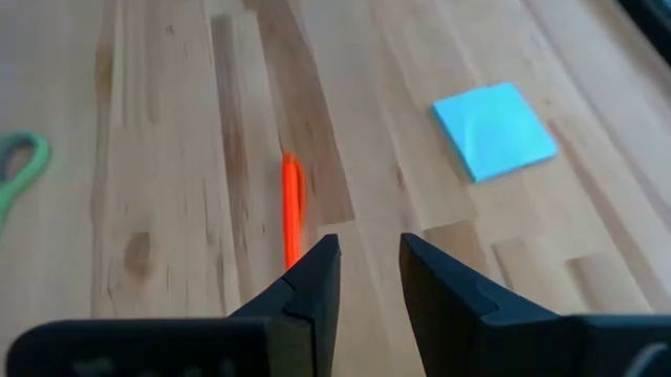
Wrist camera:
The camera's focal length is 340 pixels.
- greater camera distance (pixel x=420, y=91, pixel x=155, y=298): Pixel x=420, y=91
- pixel x=62, y=203 camera depth: 24.4 centimeters
- pixel x=273, y=214 vs pixel x=267, y=90 closest: Pixel x=273, y=214
- camera range to pixel x=349, y=245: 23.8 centimeters
- 3D dist pixel x=155, y=298 to pixel x=273, y=214: 9.3 centimeters
